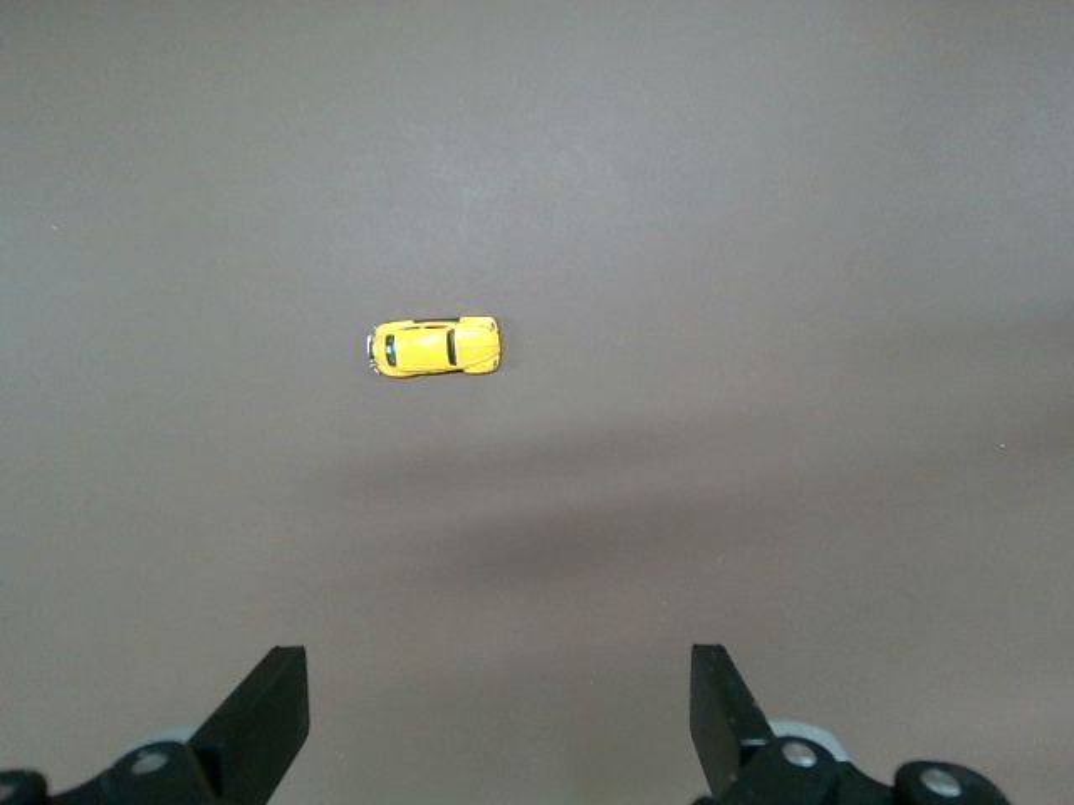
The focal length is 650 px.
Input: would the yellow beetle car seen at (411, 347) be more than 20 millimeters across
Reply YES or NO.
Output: YES.
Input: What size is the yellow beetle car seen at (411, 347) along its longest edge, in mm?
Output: 111 millimeters, roughly.
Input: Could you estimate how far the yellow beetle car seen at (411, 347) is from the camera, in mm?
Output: 533 millimeters, roughly.
